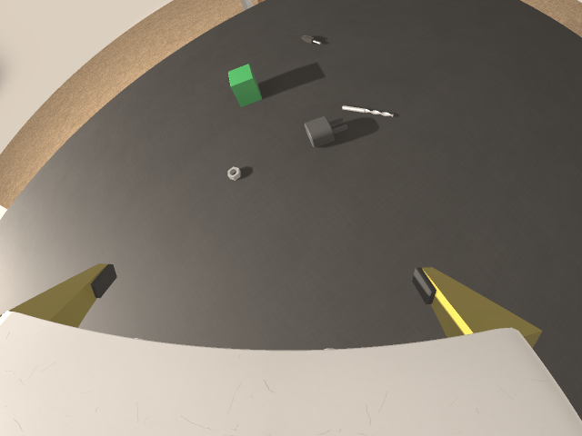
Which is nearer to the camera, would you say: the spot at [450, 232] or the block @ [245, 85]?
the spot at [450, 232]
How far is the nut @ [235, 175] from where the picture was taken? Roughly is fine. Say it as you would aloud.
thirty-two centimetres
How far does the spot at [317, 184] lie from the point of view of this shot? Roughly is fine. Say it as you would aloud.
thirty centimetres
